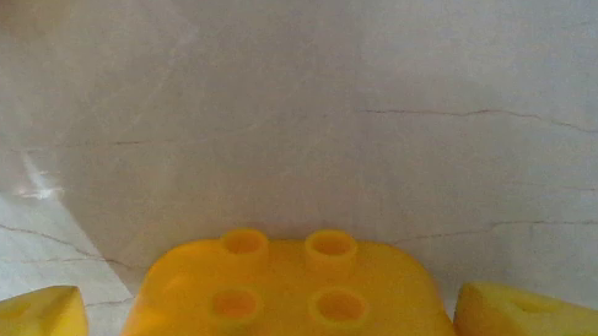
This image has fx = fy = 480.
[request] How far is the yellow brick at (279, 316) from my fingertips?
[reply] 1.9 centimetres
